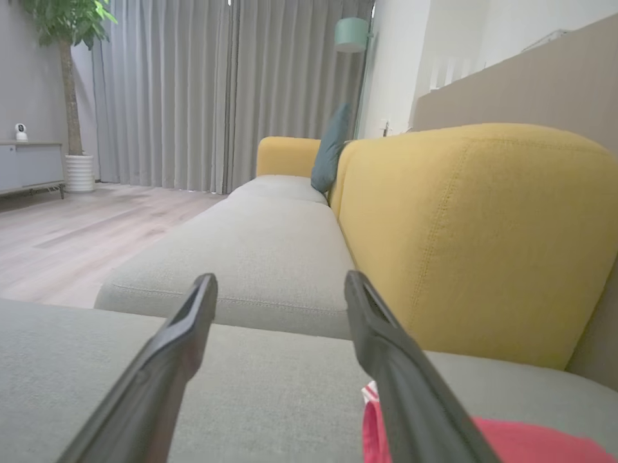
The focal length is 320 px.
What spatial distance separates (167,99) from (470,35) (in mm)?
3054

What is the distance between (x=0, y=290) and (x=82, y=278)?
28.9cm

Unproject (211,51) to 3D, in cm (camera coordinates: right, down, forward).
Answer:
(-104.3, -192.5, 342.3)

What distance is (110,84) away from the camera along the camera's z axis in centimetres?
344.2

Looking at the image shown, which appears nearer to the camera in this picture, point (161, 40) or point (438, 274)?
point (438, 274)

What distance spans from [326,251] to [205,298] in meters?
0.767

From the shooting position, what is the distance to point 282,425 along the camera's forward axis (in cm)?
26.0

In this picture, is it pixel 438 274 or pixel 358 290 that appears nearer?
pixel 358 290

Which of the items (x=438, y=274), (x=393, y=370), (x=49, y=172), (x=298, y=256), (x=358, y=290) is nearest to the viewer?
(x=393, y=370)

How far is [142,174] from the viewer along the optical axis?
12.136ft

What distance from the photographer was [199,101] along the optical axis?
3.533 metres

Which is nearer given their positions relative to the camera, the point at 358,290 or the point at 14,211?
the point at 358,290

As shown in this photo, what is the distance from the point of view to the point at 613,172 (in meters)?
0.479

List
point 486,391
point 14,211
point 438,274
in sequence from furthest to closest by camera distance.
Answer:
point 14,211 → point 438,274 → point 486,391

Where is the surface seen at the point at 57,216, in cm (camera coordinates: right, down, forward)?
(-181.8, -11.8, 211.9)

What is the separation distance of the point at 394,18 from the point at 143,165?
2955 mm

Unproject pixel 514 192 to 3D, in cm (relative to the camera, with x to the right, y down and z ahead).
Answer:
(28.5, -5.3, 47.4)

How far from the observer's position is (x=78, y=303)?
3.512 ft

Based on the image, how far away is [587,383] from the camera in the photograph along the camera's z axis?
0.428m

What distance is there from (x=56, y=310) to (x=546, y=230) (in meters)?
0.712

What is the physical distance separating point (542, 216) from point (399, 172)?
26.1 cm

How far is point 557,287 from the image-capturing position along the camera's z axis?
50.3 cm

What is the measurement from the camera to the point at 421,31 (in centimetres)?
170.6
